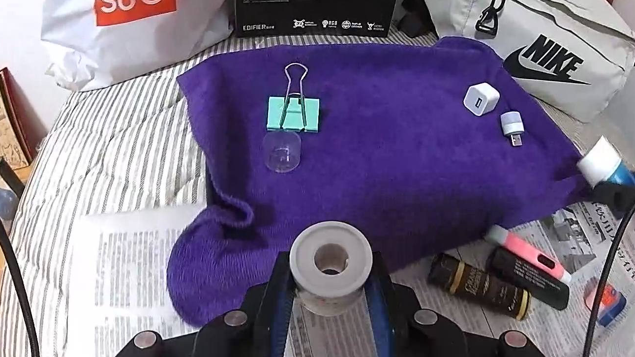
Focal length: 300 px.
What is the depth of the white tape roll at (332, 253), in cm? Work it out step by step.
Real size ≈ 2.8 cm
Opposite edges: (290, 268), (371, 268)
Size in the image = 371 - 290 = 81 px
Depth = focal length * real size / size in the image = 300 * 2.8 / 81 = 10.4 cm
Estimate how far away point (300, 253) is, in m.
0.104
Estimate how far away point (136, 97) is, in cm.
26.2
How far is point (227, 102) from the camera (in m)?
0.234
